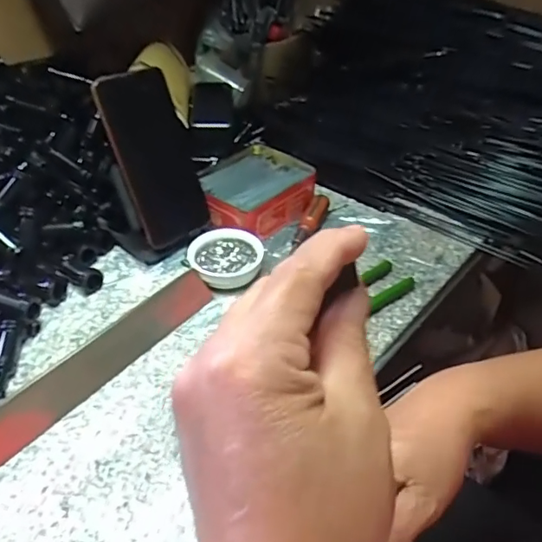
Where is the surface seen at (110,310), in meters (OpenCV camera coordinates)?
(-0.154, 0.038, 0.499)

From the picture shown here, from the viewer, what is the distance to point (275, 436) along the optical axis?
138 mm

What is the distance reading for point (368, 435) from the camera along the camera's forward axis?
0.498 ft

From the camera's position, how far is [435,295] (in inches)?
20.07

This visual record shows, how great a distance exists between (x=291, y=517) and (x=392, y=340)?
0.35 meters

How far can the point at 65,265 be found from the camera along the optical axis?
0.53 m

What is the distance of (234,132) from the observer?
786 mm

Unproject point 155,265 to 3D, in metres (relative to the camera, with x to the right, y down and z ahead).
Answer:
(-0.121, -0.006, 0.544)

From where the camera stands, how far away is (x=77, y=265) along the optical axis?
517 millimetres

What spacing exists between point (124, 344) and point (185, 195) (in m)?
0.19

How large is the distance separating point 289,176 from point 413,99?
0.739 feet

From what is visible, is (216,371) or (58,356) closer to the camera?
(216,371)

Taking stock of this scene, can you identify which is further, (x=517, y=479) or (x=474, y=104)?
(x=474, y=104)

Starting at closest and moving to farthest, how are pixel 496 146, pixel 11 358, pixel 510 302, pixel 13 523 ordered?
pixel 13 523
pixel 11 358
pixel 496 146
pixel 510 302

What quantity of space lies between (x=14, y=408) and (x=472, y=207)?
505mm

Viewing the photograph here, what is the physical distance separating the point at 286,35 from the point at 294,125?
0.21m

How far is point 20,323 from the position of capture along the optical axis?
0.45 metres

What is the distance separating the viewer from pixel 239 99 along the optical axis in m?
0.82

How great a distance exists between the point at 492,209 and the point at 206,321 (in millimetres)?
350

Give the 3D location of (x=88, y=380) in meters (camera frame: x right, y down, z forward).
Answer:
(-0.147, 0.089, 0.421)

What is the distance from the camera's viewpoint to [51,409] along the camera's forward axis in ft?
1.31

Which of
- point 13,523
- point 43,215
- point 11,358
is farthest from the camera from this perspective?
point 43,215
